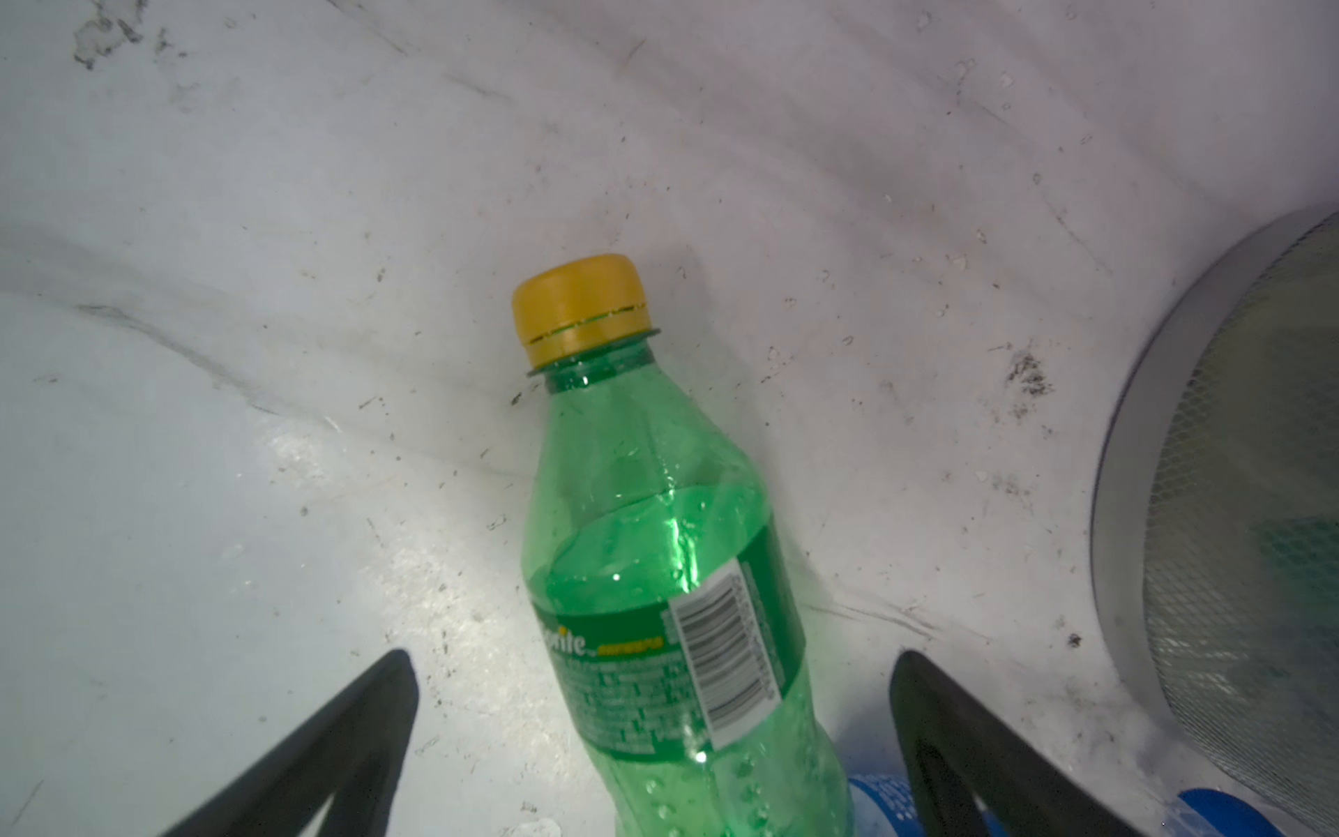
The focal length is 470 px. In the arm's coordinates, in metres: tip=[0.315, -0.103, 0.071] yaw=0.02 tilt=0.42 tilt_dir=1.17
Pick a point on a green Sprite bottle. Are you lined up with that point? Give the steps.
Green Sprite bottle: at (653, 568)
Going straight down, the gripper lands at: (652, 684)
Gap right in the image ≈ -0.001 m
Gap up in the image ≈ 0.024 m
Image right, in the arm's axes = (cos(yaw), sin(yaw)) = (cos(0.02), sin(0.02)) = (1.000, 0.020)
Image up, in the arm's axes = (-sin(yaw), cos(yaw)) = (-0.020, 1.000)
Move = gap right × image right + gap up × image up = -0.001 × (1.000, 0.020) + 0.024 × (-0.020, 1.000) = (-0.001, 0.024) m
Target = tip + move = (0.315, -0.103) + (-0.001, 0.024) = (0.314, -0.079) m
Distance to move = √((-0.001)² + 0.024²) = 0.024 m
Lined up (within 0.02 m)? 0.024 ≥ 0.02, so no
